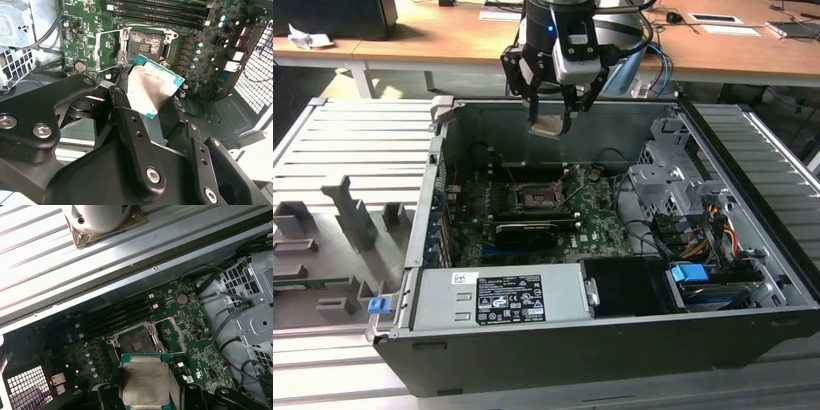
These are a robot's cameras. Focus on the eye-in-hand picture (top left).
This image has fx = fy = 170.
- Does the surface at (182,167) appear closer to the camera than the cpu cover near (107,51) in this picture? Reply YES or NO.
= YES.
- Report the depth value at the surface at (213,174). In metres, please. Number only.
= 0.078
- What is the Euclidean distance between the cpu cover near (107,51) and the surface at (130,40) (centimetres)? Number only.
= 4.7
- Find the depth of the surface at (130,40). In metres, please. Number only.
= 0.285
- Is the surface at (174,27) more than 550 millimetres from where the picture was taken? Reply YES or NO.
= NO.
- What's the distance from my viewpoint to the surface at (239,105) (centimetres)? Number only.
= 26.9
